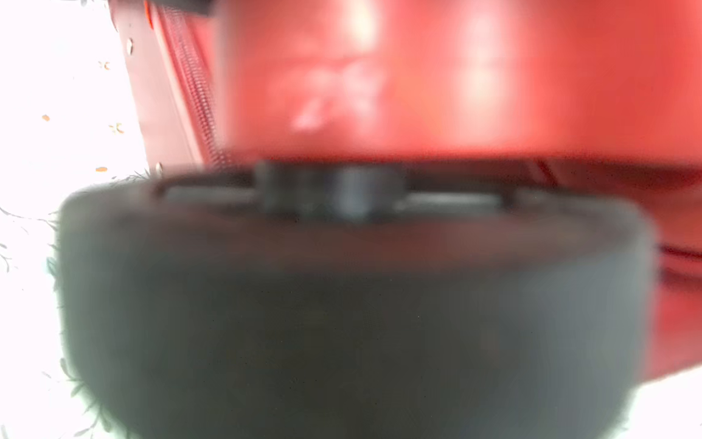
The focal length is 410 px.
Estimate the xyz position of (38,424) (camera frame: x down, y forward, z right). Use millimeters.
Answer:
(79, 155, -129)

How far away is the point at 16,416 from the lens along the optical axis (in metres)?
0.152

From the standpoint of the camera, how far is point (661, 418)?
1.273ft

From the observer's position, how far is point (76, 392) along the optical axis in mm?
167

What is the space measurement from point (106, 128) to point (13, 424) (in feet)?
0.543

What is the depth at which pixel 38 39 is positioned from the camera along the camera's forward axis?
0.250 metres

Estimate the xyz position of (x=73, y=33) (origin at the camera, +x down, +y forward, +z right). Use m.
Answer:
(-0.132, 0.271, -0.212)

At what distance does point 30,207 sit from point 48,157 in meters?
0.035

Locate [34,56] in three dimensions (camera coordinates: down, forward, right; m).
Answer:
(-0.104, 0.241, -0.219)

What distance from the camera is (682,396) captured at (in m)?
0.424

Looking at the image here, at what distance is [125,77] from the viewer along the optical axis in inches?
10.82

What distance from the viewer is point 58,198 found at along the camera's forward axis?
8.01 inches

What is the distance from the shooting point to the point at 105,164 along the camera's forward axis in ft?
0.756

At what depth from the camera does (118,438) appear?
0.169 m
